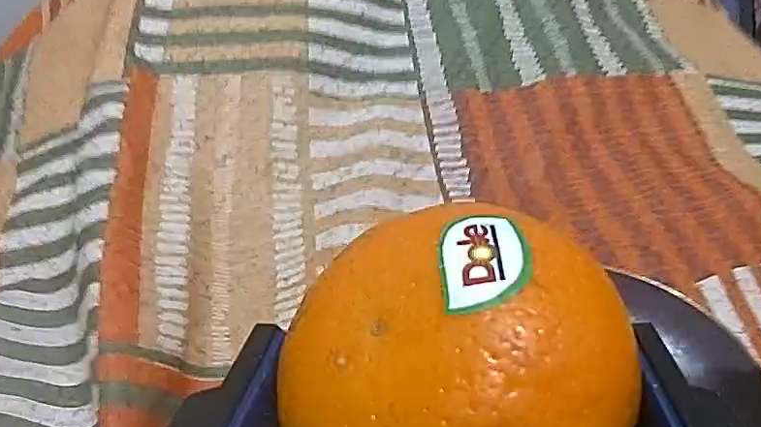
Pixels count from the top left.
> What would you say the width of the sticker at (485, 260) is? (Unit: centimeters) Number only.
1.4
> Compare the depth of the sticker at (485, 260) and the striped bedspread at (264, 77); which is closer to the camera?
sticker
